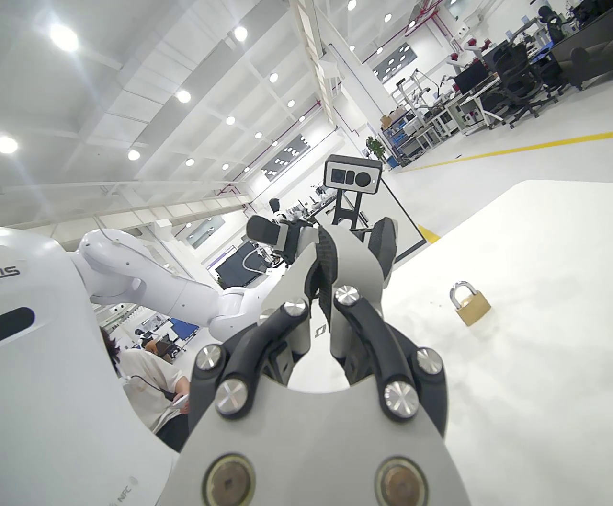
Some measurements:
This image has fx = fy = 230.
<question>Looking at this photo, what's the depth of point (133,11)? In metres, please.</question>
<answer>Depth: 2.21 m.</answer>
<question>Looking at this photo, what's the depth of point (81,181)? In metres, please.</question>
<answer>Depth: 3.46 m.</answer>
<question>Looking at this photo, what's the depth of point (91,424)? In metres, please.</question>
<answer>Depth: 0.24 m.</answer>
<question>Looking at this photo, what's the depth of point (413,58)? In metres, please.</question>
<answer>Depth: 5.67 m.</answer>
<question>Looking at this photo, what's the depth of point (484,269)? In metres, please.</question>
<answer>Depth: 0.40 m.</answer>
